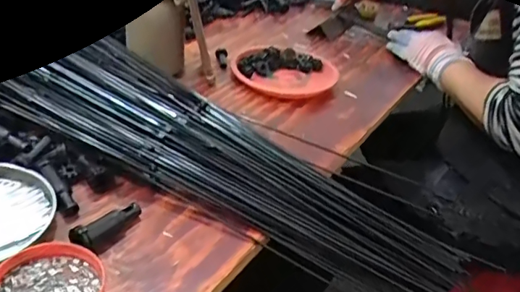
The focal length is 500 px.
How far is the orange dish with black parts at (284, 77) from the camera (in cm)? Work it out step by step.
Edges: (231, 60), (334, 85)
Actual size ≈ 16.0 cm
Apparent size = √((334 - 231)² + (85 - 60)²) = 106 px
Distance = focal length · actual size / apparent size = 500 · 16.0 / 106 = 75.5 cm
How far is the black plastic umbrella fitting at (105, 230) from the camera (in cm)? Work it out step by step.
Edges: (69, 241), (141, 209)
Actual size ≈ 6.8 cm
Apparent size = √((141 - 69)² + (241 - 209)²) = 79 px
Distance = focal length · actual size / apparent size = 500 · 6.8 / 79 = 43.0 cm
